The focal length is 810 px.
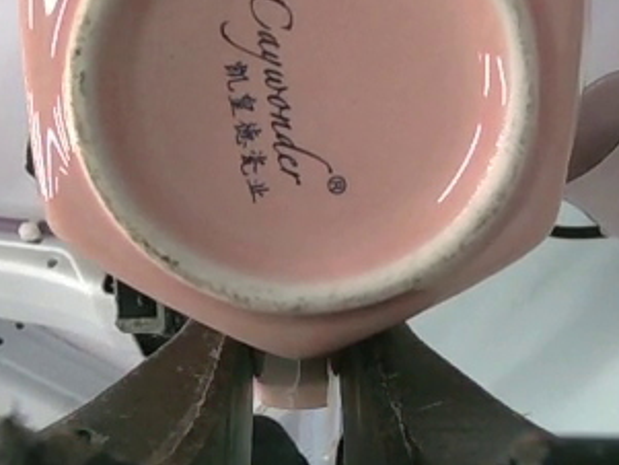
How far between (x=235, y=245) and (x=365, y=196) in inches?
0.63

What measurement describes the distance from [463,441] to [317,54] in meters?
0.043

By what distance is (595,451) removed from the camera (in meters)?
0.034

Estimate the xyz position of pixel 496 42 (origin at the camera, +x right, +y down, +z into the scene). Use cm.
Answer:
(2.0, -2.1, 8.7)

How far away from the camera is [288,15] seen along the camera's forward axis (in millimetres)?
87

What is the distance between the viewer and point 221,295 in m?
0.093

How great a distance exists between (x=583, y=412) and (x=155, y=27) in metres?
0.468

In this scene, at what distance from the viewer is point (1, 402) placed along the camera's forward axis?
51.3 centimetres

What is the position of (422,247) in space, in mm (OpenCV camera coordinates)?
(13, 2, 93)

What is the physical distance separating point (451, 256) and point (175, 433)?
0.120 ft

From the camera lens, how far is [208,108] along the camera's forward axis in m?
0.091

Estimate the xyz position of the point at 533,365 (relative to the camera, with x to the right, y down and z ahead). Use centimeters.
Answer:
(15.6, 9.2, 56.5)

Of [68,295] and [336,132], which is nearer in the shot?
[336,132]

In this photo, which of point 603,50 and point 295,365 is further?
point 603,50

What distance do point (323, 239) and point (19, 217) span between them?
36.7cm

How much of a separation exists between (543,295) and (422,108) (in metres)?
0.543

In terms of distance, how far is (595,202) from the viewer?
0.499 m

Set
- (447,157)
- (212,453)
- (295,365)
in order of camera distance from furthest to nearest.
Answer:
(295,365) > (447,157) > (212,453)

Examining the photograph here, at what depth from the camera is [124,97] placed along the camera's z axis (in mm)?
89

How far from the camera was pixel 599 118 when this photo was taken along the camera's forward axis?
1.703 ft

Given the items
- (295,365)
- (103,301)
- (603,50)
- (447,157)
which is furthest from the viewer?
(603,50)

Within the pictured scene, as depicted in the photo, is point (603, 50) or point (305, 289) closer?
point (305, 289)

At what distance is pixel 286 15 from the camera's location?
0.087 meters
